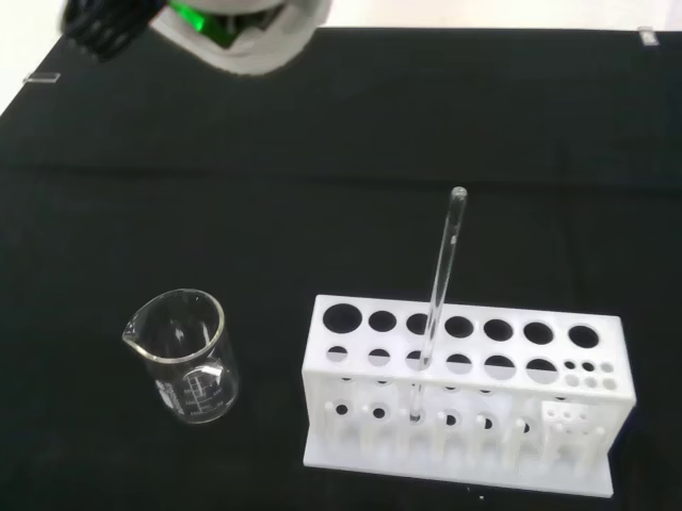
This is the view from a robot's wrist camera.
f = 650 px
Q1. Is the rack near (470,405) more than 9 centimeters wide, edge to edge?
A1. Yes

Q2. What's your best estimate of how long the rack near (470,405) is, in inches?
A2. 8.9 inches

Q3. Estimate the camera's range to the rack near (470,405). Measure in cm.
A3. 51.8 centimeters

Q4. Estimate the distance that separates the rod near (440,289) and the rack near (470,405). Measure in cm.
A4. 15.7 centimeters

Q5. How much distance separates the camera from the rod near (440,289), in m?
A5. 0.402 meters

